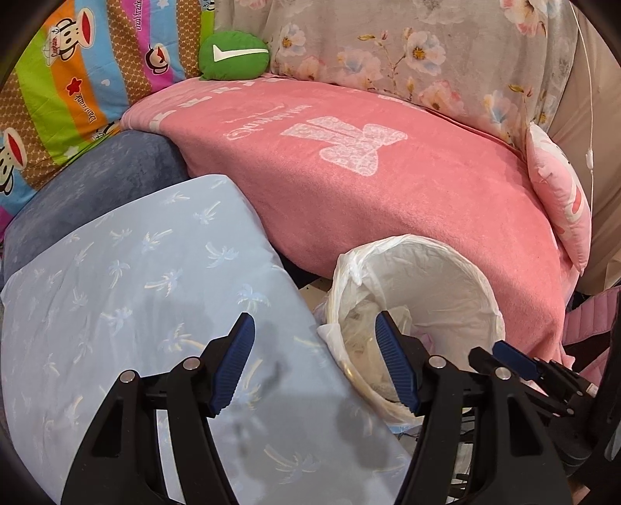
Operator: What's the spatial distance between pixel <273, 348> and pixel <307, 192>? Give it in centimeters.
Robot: 26.3 cm
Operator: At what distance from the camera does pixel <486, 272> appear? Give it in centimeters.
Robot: 29.5 cm
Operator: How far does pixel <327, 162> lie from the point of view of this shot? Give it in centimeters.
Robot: 37.7 cm
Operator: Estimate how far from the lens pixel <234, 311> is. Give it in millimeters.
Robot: 248 mm
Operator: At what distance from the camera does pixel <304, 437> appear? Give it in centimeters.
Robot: 17.1 cm
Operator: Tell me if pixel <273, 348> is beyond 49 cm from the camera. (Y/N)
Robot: N
